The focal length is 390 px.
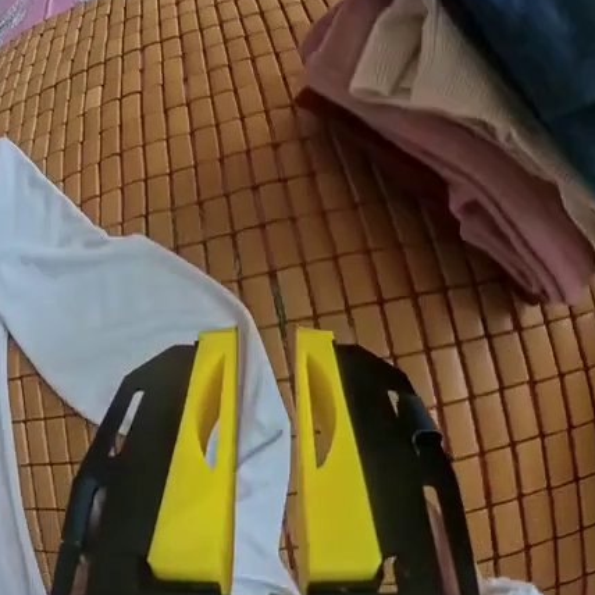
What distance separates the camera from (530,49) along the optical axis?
0.117 m

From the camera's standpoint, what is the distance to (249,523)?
22.8 cm

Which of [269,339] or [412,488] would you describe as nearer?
[412,488]

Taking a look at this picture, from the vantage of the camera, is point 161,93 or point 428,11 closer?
point 428,11

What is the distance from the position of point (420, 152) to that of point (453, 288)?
10.7cm

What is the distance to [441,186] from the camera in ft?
0.739

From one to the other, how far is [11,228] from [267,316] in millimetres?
269

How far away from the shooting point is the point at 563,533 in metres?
0.210

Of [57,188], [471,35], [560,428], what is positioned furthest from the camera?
[57,188]

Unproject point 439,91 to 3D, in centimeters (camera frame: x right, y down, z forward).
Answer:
(6.8, -9.7, 16.6)

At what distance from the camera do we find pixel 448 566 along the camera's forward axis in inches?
2.23

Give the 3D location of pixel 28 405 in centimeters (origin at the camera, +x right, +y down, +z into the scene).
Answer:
(-22.3, 8.6, 26.8)

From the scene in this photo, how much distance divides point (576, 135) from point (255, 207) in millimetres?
219

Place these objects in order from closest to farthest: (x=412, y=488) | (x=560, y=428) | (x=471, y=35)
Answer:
1. (x=412, y=488)
2. (x=471, y=35)
3. (x=560, y=428)

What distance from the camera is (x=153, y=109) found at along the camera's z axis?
333 millimetres

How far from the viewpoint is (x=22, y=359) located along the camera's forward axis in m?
0.280

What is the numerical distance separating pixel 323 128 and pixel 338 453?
0.953 ft

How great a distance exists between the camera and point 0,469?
25.4cm

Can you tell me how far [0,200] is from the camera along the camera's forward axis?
32.5 centimetres

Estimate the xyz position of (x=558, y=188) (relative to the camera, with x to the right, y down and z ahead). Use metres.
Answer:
(0.128, -0.056, 0.167)

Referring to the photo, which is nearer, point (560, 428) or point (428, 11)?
point (428, 11)

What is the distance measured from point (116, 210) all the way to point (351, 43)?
0.732 ft

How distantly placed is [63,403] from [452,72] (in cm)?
33.5
